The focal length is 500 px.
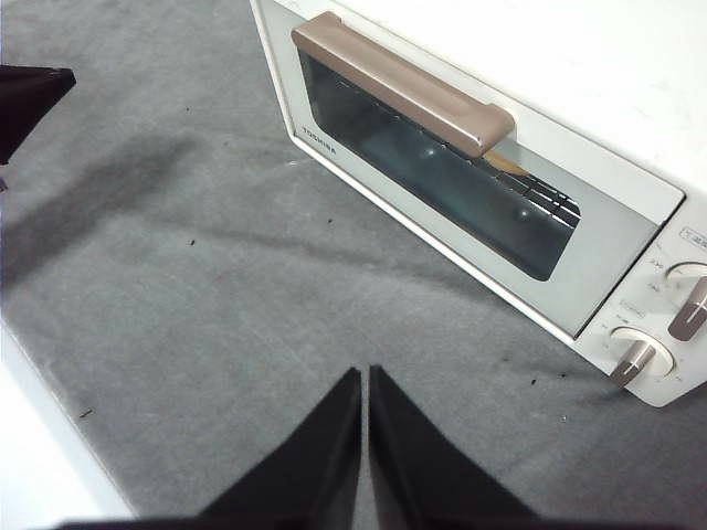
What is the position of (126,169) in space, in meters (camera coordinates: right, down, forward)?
(-0.236, -0.094, 0.501)

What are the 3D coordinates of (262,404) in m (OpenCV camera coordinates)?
(-0.074, 0.105, 0.371)

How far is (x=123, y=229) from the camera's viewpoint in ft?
1.52

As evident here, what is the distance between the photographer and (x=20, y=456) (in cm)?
36.4

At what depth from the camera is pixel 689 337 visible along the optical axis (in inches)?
9.07

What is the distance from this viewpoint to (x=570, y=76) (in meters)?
0.23

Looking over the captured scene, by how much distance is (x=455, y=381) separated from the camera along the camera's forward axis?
0.37 metres

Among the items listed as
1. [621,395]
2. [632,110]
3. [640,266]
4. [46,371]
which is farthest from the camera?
[46,371]

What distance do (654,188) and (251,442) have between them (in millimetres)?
297

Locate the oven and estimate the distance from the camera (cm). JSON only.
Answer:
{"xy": [574, 123], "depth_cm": 22.1}

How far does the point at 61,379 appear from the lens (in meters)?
0.39

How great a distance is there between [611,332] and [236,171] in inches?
14.06

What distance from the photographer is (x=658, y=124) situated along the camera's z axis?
0.696ft

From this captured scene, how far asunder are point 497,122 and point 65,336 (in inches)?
14.77

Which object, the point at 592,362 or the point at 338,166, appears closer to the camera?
the point at 592,362

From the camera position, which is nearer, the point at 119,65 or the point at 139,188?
the point at 139,188

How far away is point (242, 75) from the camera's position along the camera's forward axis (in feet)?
1.84

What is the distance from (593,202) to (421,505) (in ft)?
0.71
